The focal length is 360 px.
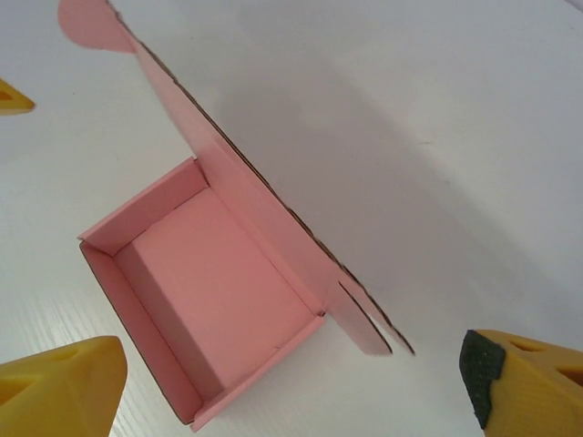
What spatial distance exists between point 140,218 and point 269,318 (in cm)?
12.2

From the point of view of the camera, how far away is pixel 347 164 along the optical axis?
0.987 feet

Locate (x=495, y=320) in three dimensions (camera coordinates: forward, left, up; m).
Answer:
(0.251, -0.143, -0.073)

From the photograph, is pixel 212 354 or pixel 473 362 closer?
pixel 473 362

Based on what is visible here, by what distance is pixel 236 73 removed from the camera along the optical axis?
1.123ft

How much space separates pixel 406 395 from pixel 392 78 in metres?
0.267

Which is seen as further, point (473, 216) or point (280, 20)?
point (280, 20)

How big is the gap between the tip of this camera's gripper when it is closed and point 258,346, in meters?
0.170

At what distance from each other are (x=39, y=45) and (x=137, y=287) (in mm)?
292

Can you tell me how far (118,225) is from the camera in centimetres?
25.6

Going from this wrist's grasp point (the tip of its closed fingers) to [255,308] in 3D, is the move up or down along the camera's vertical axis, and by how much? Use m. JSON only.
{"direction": "down", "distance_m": 0.031}

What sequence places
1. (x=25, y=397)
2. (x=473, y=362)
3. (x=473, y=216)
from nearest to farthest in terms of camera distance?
(x=25, y=397)
(x=473, y=362)
(x=473, y=216)

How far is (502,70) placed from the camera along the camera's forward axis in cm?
32.8

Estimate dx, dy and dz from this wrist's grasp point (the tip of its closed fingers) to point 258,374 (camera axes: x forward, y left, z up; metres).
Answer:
(0.122, 0.022, -0.060)

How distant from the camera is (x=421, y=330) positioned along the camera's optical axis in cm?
25.1

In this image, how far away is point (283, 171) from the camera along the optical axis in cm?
30.1

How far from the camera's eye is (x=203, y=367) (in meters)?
0.249

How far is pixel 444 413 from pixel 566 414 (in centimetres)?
20.1

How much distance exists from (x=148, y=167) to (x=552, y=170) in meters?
0.340

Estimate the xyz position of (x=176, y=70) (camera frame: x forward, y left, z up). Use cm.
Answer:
(34.7, 11.5, 14.5)

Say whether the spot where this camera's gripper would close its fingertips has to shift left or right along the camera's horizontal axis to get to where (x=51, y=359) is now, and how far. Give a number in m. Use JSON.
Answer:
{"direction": "left", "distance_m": 0.054}

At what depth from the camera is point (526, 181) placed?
0.287 m

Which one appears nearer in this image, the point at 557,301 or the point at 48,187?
the point at 557,301

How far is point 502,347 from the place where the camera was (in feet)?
0.260

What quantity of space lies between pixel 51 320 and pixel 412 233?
11.13 inches

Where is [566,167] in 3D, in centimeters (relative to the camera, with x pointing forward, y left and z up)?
(29.0, -22.5, 4.2)

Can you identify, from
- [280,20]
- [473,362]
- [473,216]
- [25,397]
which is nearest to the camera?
[25,397]
